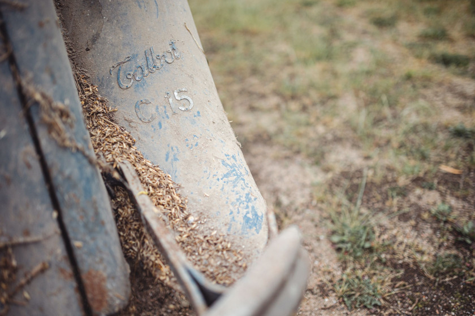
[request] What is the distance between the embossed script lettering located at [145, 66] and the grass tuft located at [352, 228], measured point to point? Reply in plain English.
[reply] Looks like 0.43 m.
